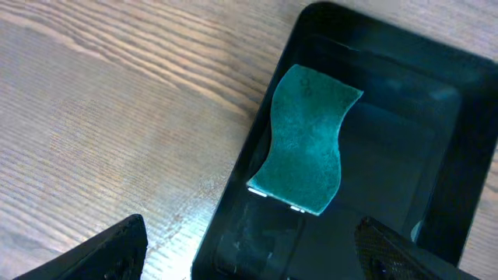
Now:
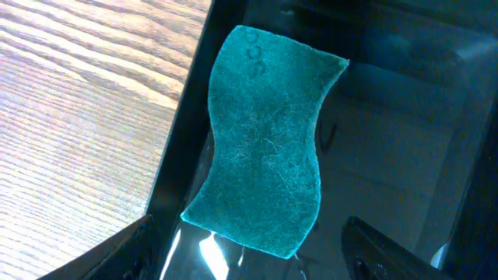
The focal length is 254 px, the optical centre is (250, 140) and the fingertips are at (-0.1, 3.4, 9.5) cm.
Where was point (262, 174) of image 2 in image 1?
[306, 157]
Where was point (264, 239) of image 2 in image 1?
[305, 199]
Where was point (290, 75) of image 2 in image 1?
[326, 98]
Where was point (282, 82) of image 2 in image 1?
[321, 102]
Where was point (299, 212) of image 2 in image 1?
[327, 184]
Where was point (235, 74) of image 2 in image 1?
[291, 94]
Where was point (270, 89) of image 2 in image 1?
[314, 105]
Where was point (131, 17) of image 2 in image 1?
[216, 50]
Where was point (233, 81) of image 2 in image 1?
[289, 98]
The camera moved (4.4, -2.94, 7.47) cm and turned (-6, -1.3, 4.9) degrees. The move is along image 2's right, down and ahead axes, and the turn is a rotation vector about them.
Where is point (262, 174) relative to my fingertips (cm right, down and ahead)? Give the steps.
Match in image 1: (306, 157)
Lens distortion: small
Corrected for the turn = (306, 157) rotated by (6, 1.3, -4.9) degrees = (312, 125)
Parallax in x = 312 - 262 = 50 px
Pixels from centre = 312 - 250 = 62 px
Depth = (focal length * move right - pixels from centre * move ahead) / parallax = (254 * 4.4 - 62 * 7.47) / 50 = (1117.6 - 463.14) / 50 = 654.46 / 50 = 13.1 cm
Right of the camera = (x - centre x) * depth / focal length = (262 - 250) * 13.1 / 254 = 0.6 cm
Down from the camera = (y - centre y) * depth / focal length = (174 - 140) * 13.1 / 254 = 1.8 cm
From the fingertips = (right, down, depth) - fingertips = (0.6, 1.8, 13.1) - (-0.1, 3.4, 9.5) = (0.7, -1.6, 3.6) cm
Is that point where the fingertips would close? no
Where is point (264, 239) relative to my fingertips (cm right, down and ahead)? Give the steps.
Match in image 1: (305, 199)
Lens distortion: small
Corrected for the turn = (305, 199) rotated by (6, 1.3, -4.9) degrees = (314, 167)
Parallax in y = 167 - 239 = -72 px
Pixels from centre = 167 - 140 = 27 px
Depth = (focal length * move down - pixels from centre * move ahead) / parallax = (254 * (-2.94) - 27 * 7.47) / (-72) = (-746.76 - 201.69) / (-72) = -948.45 / (-72) = 13.2 cm
Right of the camera = (x - centre x) * depth / focal length = (264 - 250) * 13.2 / 254 = 0.7 cm
Down from the camera = (y - centre y) * depth / focal length = (239 - 140) * 13.2 / 254 = 5.1 cm
From the fingertips = (right, down, depth) - fingertips = (0.7, 5.1, 13.2) - (-0.1, 3.4, 9.5) = (0.8, 1.7, 3.7) cm
Is that point where the fingertips would close? no
